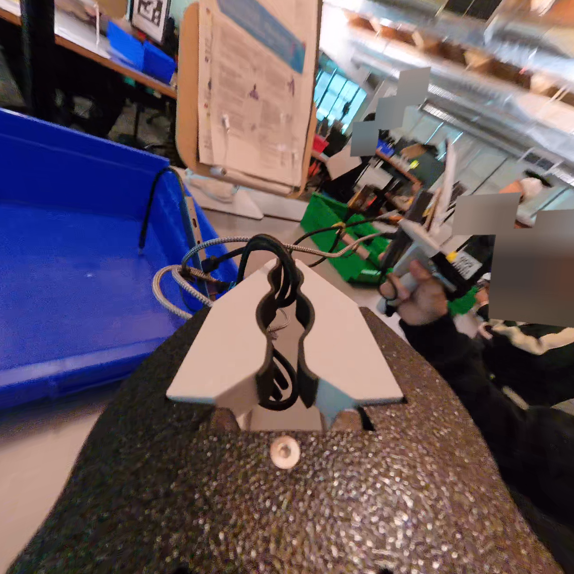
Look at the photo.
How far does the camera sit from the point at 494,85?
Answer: 439 centimetres
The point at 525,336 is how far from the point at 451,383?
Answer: 78 centimetres
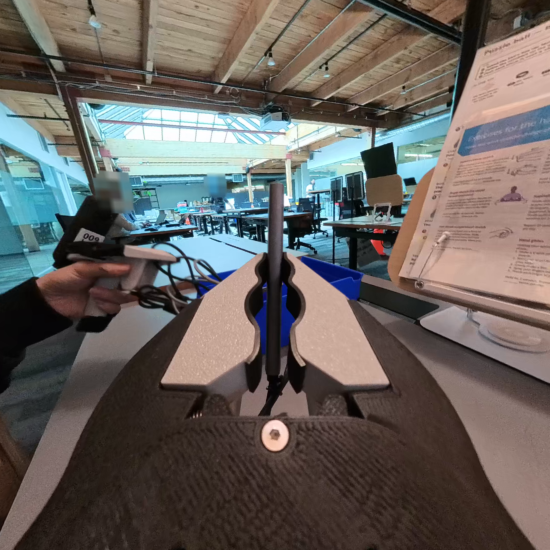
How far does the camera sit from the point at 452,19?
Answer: 322 centimetres
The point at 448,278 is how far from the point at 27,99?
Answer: 740 centimetres
